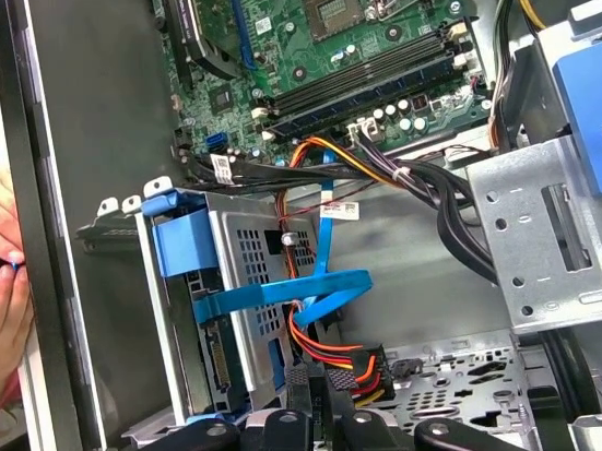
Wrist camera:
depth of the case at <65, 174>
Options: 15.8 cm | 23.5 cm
23.5 cm
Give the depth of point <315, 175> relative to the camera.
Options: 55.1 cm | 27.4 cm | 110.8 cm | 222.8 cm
27.4 cm
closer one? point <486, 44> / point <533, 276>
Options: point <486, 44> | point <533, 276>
point <533, 276>
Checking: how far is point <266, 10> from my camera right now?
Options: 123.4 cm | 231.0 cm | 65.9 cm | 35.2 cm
35.2 cm
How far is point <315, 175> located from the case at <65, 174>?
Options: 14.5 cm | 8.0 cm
14.5 cm
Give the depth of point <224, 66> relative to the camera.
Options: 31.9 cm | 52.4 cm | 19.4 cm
31.9 cm
